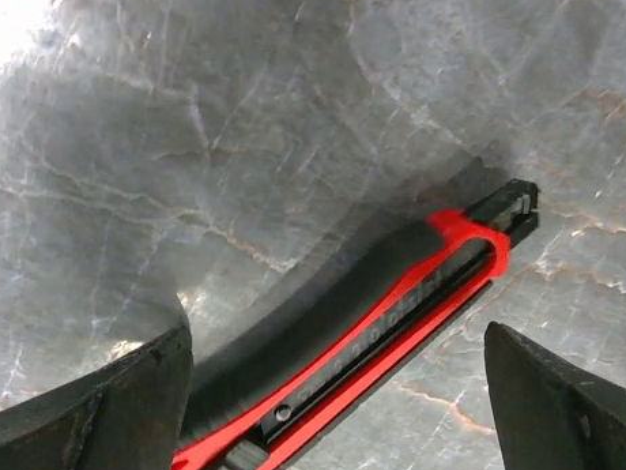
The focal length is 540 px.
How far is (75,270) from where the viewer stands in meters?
0.136

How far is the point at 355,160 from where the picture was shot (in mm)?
145

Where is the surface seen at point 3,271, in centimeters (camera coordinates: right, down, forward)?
(-7.4, 0.9, 13.1)

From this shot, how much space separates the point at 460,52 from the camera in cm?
14.1

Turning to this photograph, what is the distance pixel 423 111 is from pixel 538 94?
0.119ft

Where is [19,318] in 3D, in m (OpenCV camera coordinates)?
(-0.074, 0.021, 0.137)

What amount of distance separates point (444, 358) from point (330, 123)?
0.313 feet

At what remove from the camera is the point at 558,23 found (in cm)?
14.5

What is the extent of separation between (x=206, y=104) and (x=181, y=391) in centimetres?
7.4

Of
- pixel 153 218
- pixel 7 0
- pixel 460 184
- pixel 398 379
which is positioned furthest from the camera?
pixel 398 379

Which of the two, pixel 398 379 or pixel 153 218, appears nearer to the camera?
pixel 153 218

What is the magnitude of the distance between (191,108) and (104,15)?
0.082 feet

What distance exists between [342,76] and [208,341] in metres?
0.082

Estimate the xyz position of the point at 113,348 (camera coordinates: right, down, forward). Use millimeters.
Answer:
(-55, 31, 147)

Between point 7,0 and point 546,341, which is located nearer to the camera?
point 7,0

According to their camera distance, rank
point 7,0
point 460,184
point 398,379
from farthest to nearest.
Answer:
1. point 398,379
2. point 460,184
3. point 7,0

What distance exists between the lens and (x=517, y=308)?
185 mm

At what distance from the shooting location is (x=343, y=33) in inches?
5.15

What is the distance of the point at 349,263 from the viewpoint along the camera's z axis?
15.7cm

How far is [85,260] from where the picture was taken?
136 millimetres

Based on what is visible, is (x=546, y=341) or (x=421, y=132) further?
(x=546, y=341)

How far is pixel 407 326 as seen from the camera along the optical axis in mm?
157

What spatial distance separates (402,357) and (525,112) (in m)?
0.081
